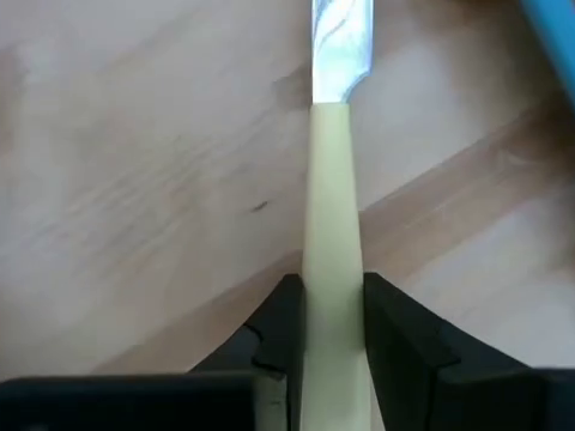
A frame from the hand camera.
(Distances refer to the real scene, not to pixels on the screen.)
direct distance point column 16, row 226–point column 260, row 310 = 3.4 inches
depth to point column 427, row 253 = 4.8 inches
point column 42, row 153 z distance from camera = 4.6 inches
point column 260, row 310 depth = 3.2 inches
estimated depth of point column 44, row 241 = 4.7 inches
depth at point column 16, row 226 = 4.7 inches
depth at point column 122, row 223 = 4.7 inches
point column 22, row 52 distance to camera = 4.5 inches
